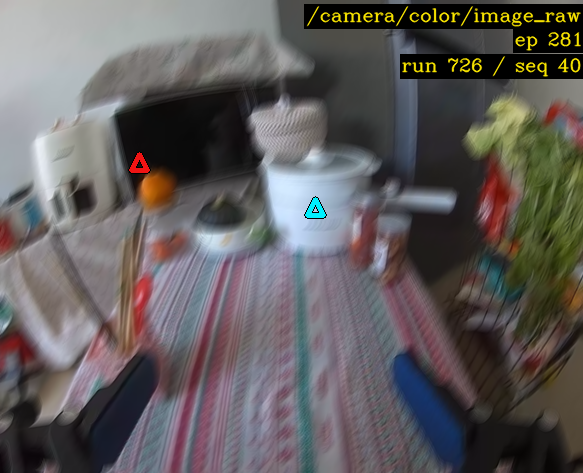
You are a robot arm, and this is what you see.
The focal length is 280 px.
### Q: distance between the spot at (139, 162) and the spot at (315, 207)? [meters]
approx. 0.443 m

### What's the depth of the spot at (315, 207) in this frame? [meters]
approx. 0.514 m

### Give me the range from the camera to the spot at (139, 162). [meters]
approx. 0.603 m

